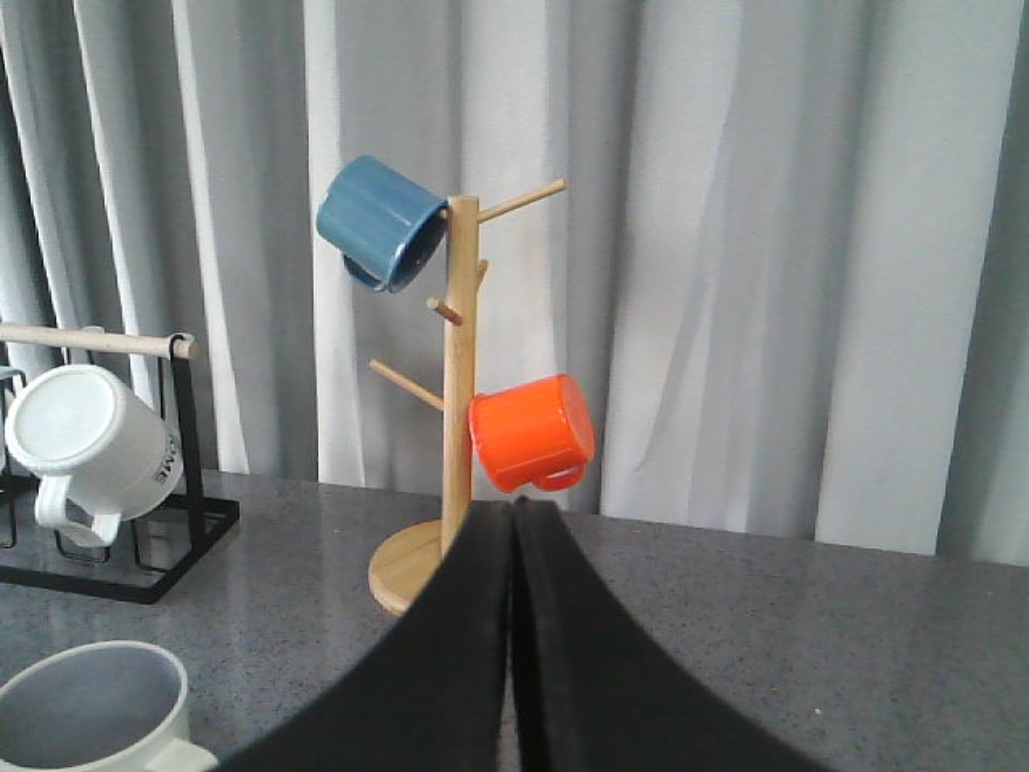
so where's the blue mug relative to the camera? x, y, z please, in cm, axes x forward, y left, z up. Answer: (51.9, 7.9, 9.4)
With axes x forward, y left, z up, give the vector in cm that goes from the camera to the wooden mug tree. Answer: (62.0, 7.8, -14.7)
